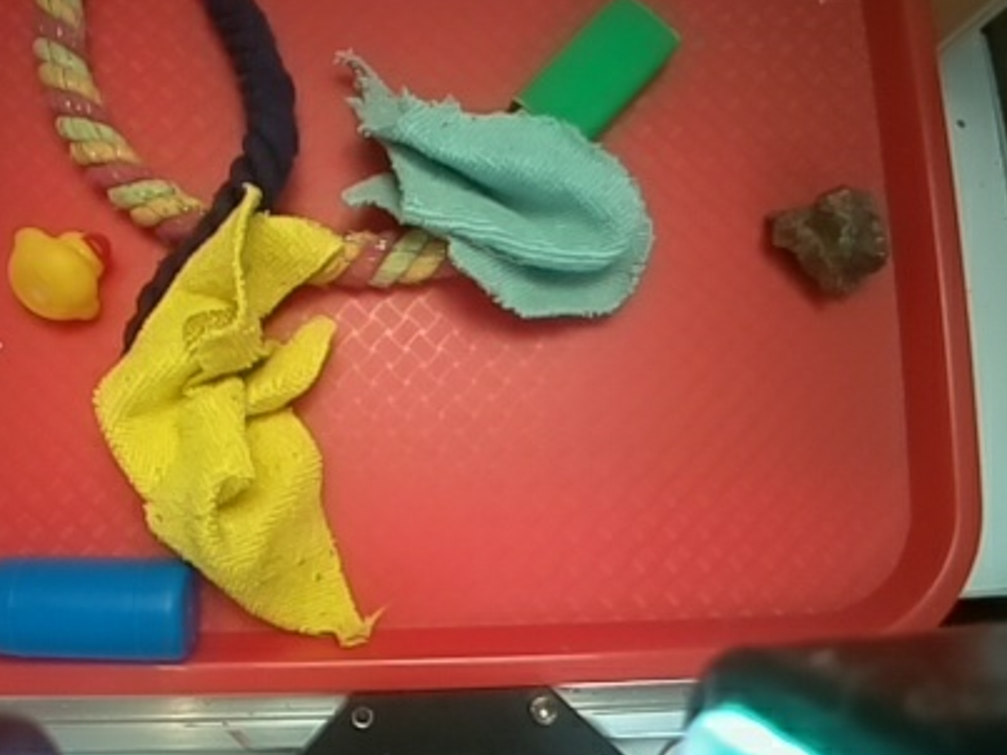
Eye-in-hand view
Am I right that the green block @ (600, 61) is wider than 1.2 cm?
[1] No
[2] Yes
2
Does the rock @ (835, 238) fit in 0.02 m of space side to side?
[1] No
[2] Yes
1
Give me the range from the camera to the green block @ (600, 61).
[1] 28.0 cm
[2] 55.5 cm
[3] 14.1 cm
1
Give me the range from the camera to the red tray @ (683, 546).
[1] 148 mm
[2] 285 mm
2
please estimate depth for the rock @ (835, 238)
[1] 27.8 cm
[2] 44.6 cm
1
